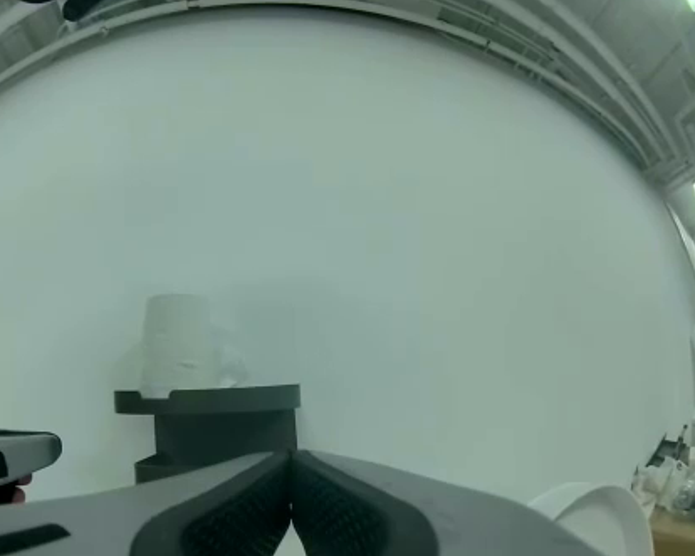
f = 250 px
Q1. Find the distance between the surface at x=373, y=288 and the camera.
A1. Maybe 35.9 centimeters.

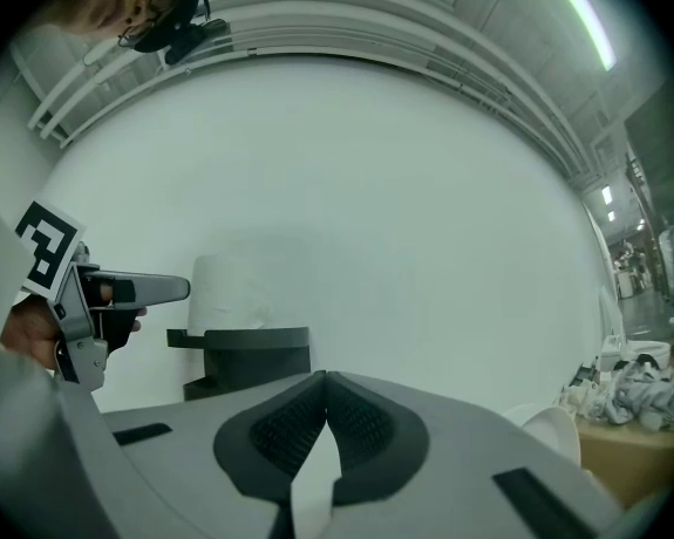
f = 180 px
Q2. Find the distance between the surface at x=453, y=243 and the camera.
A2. Maybe 36.6 centimeters.

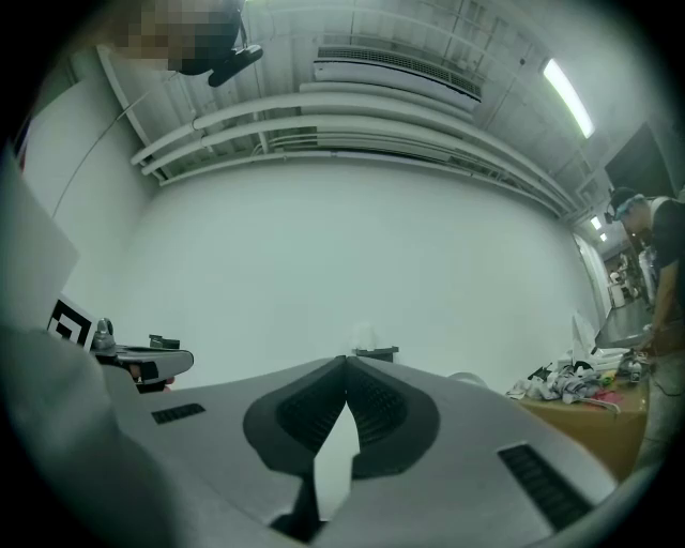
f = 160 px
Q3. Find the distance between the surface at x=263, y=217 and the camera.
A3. Maybe 106.1 centimeters.

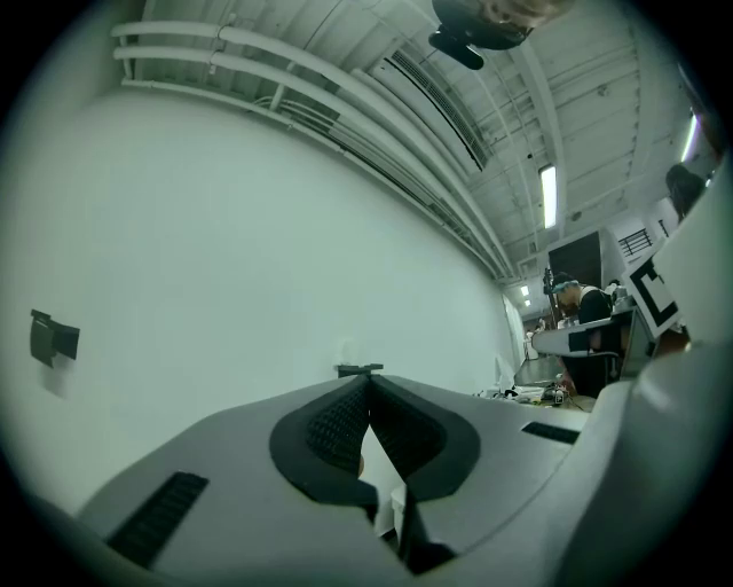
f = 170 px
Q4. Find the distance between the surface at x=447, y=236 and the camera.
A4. Maybe 237.0 centimeters.

